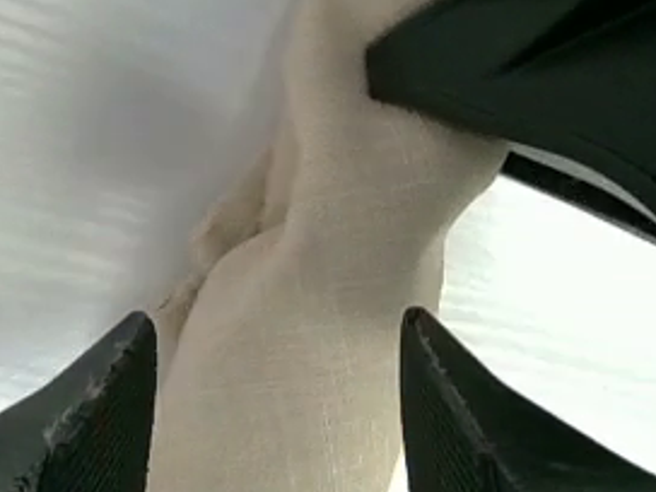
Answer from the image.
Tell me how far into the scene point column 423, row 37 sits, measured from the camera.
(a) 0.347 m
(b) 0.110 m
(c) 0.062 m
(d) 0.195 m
d

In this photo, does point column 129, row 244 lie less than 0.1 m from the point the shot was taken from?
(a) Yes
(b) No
b

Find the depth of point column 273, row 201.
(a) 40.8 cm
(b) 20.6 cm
b

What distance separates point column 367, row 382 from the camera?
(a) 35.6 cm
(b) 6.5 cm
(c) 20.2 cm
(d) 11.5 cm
c

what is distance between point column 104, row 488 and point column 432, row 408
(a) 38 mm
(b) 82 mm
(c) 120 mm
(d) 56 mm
a

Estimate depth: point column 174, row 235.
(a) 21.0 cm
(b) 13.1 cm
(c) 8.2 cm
a

